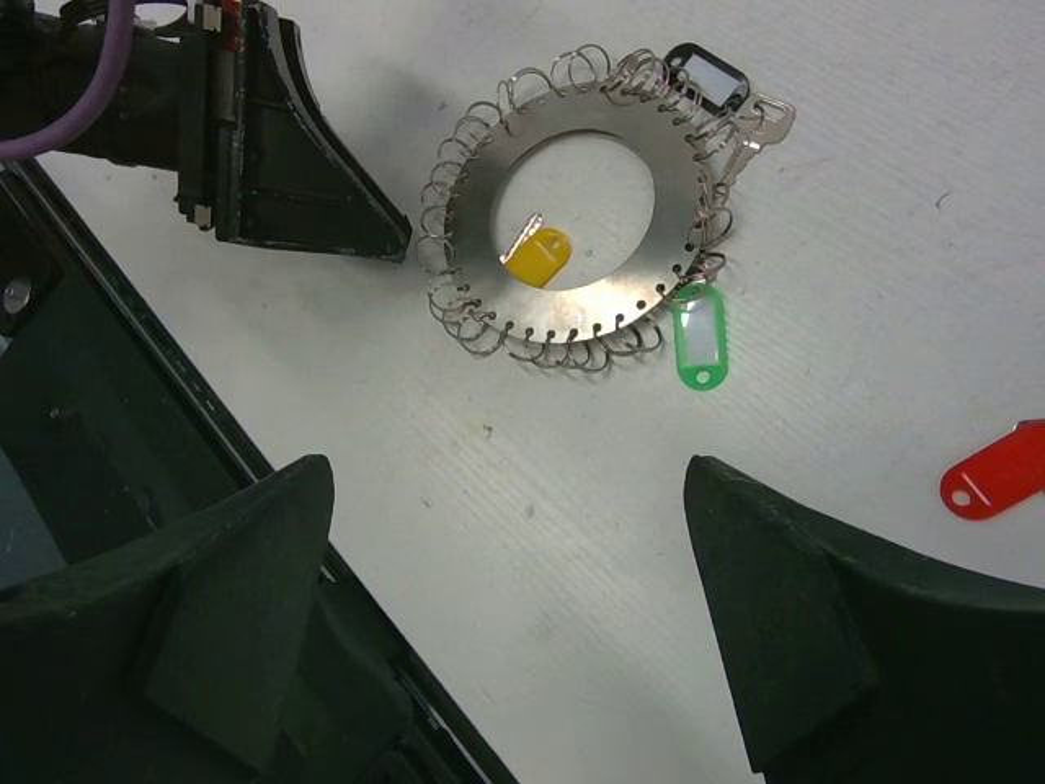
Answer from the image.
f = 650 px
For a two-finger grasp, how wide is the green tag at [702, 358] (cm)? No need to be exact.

Around 2 cm

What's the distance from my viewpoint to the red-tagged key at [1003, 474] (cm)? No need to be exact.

Around 24 cm

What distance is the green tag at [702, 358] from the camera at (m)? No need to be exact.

Around 0.29 m

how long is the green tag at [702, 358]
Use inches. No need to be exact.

Around 2 in

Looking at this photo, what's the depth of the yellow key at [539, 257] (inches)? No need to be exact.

Around 13 in

